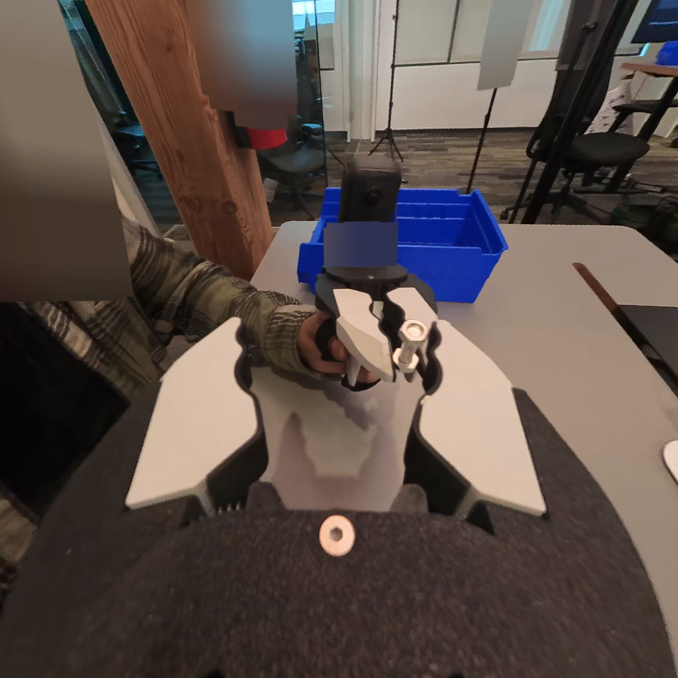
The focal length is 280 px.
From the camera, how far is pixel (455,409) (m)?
0.079 metres.
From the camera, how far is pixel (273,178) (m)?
2.236 metres.
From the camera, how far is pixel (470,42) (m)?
3.598 metres.
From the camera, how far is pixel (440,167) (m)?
3.235 metres.
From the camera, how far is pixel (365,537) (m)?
0.049 metres.
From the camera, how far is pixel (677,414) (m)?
0.315 metres.
